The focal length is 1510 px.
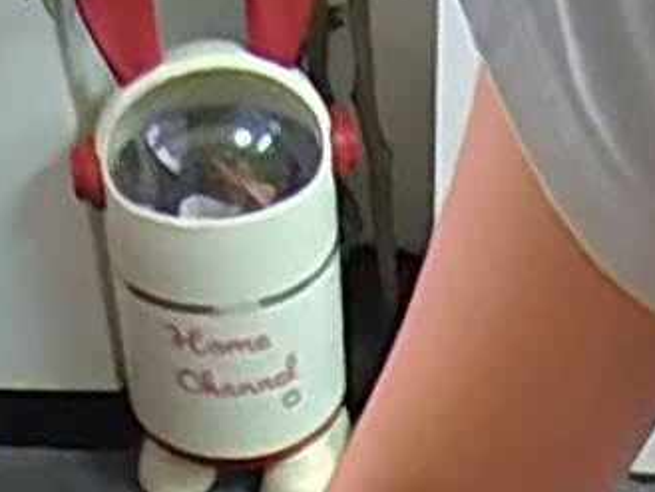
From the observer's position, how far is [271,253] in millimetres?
1550

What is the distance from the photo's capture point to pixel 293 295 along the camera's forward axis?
1590 mm

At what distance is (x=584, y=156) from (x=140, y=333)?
1387 mm

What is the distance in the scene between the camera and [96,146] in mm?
1547

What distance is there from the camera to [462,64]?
1472 mm

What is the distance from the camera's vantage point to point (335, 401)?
173.5 centimetres

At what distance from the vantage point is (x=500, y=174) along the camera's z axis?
1.170 feet

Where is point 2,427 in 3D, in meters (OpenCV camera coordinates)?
(-0.434, 0.242, 1.987)

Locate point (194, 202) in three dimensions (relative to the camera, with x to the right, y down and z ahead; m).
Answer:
(-0.135, -0.043, 1.527)

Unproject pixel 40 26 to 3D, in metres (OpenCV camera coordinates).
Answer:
(-0.279, -0.212, 1.480)

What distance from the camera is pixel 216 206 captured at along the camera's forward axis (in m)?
1.53

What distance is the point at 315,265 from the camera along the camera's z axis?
1.58 meters

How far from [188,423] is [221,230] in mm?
274

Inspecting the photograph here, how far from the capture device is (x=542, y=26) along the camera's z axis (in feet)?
0.98
